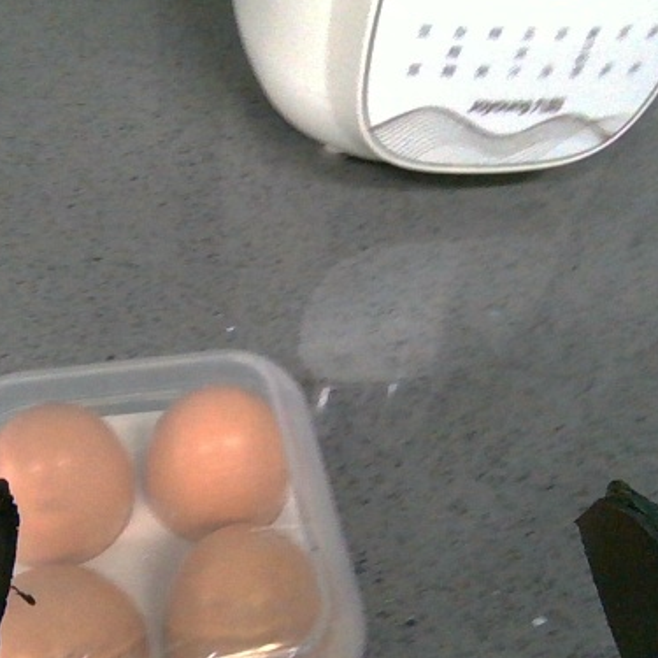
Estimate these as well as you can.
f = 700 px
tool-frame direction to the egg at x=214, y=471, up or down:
down
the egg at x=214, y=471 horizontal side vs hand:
left
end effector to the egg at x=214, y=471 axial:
6.3 centimetres
